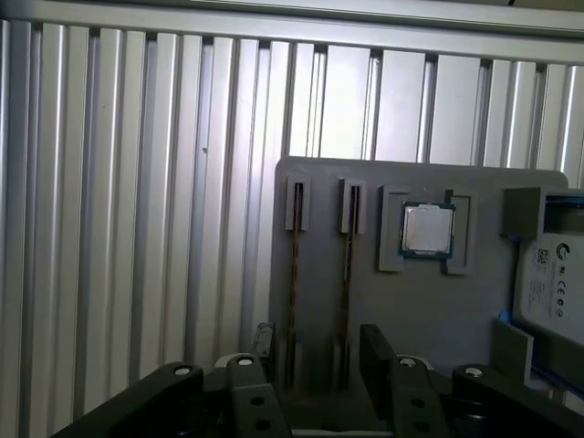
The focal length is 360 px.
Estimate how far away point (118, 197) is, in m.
0.26
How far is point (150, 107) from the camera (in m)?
0.25
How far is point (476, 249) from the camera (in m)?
0.25
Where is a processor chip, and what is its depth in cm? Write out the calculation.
Pixel: (429, 223)
Endpoints: (425, 256), (429, 203)
Span in the image = sqrt((429 - 425)^2 + (256 - 203)^2) = 53 px
Real span: about 3.5 cm
Depth = focal length * real span / span in the image = 360 * 3.5 / 53 = 23.8 cm
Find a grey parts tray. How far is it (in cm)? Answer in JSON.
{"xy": [434, 307], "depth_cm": 25.5}
